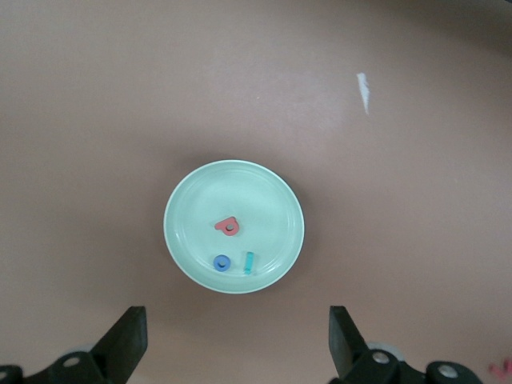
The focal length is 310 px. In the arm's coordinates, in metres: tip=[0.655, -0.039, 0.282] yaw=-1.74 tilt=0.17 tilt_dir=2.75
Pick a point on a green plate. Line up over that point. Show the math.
Green plate: at (244, 191)
Going straight down, the gripper lands at: (258, 188)
Error right in the image ≈ -0.021 m
Error up in the image ≈ -0.006 m
Image right, in the arm's axes = (cos(yaw), sin(yaw)) = (cos(-1.74), sin(-1.74)) = (-0.168, -0.986)
Image up, in the arm's axes = (-sin(yaw), cos(yaw)) = (0.986, -0.168)
Move = error right * image right + error up * image up = -0.021 * (-0.168, -0.986) + (-0.006) * (0.986, -0.168) = (-0.002, 0.022) m
Target = tip + move = (0.655, -0.039) + (-0.002, 0.022) = (0.653, -0.017) m
Length of the move = sqrt((-0.002)^2 + 0.022^2) = 0.022 m
Already lined up (within 0.02 m)? 0.022 >= 0.02, so no
